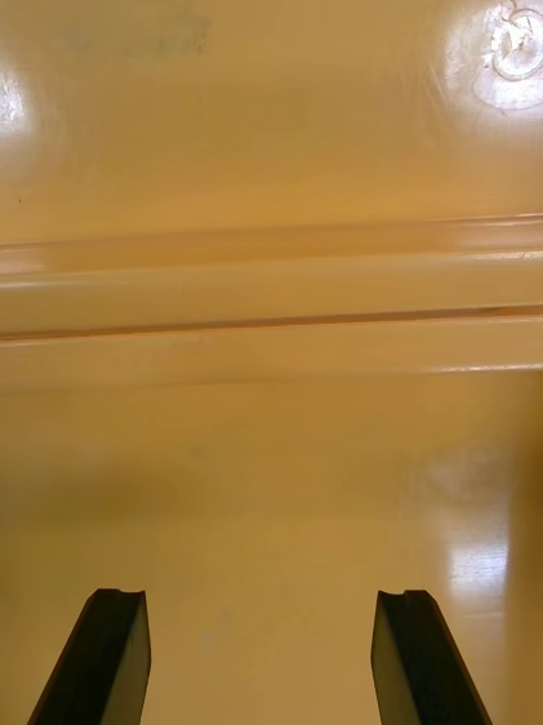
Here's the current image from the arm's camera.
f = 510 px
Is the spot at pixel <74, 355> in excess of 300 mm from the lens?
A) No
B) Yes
A

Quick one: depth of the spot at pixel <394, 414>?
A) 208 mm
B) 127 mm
A

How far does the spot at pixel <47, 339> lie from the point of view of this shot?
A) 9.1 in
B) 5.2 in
B

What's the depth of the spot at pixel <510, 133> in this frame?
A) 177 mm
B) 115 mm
A

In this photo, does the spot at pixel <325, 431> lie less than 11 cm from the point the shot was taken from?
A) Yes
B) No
B

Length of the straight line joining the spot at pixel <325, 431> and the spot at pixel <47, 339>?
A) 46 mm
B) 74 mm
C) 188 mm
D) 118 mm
D

